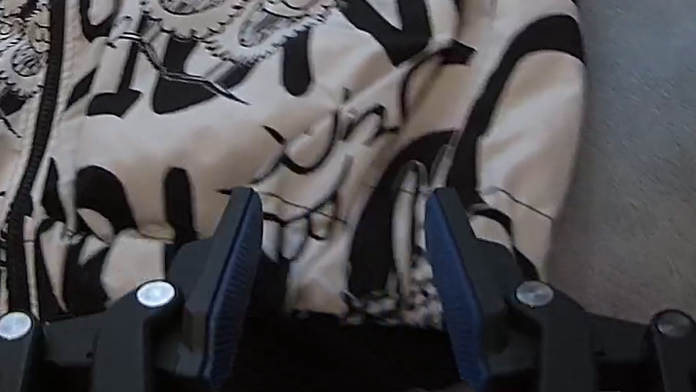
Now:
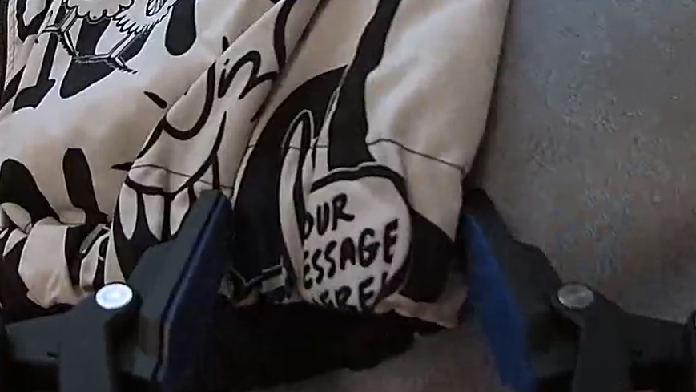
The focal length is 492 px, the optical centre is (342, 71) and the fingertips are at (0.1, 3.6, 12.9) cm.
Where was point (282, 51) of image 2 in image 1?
[405, 110]
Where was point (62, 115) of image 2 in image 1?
[161, 132]
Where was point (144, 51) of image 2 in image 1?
[252, 84]
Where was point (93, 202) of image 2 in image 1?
[188, 221]
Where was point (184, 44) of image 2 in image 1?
[300, 86]
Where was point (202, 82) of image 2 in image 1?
[326, 126]
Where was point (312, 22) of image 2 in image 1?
[428, 87]
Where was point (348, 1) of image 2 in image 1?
[455, 73]
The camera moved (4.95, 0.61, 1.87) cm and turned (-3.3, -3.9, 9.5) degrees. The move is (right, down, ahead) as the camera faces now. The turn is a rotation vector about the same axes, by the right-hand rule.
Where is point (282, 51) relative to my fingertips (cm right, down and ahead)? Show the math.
Same point in image 1: (405, 110)
Lens distortion: small
Without the rotation = (405, 110) rotated by (3.3, 3.9, -9.5) degrees = (442, 68)
Disparity in x = 442 - 282 = 160 px
Pixels from centre = 442 - 342 = 100 px
Depth = (focal length * move right - pixels from centre * move ahead) / disparity = (492 * 4.95 - 100 * 1.87) / 160 = (2435.4 - 187) / 160 = 2248.4 / 160 = 14.1 cm
Right of the camera = (x - centre x) * depth / focal length = (282 - 342) * 14.1 / 492 = -1.7 cm
Down from the camera = (y - centre y) * depth / focal length = (51 - 71) * 14.1 / 492 = -0.6 cm
From the fingertips = (right, down, depth) - fingertips = (-1.7, -0.6, 14.1) - (0.1, 3.6, 12.9) = (-1.8, -4.2, 1.2) cm
Between the fingers? no
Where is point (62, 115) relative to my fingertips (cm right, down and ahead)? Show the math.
Same point in image 1: (161, 132)
Lens distortion: too large to triangulate
Depth ~ 15.5 cm
Right of the camera ~ -10.0 cm
Down from the camera ~ 1.5 cm
From the fingertips = (right, down, depth) - fingertips = (-10.0, 1.5, 15.5) - (0.1, 3.6, 12.9) = (-10.1, -2.1, 2.6) cm
Between the fingers? no
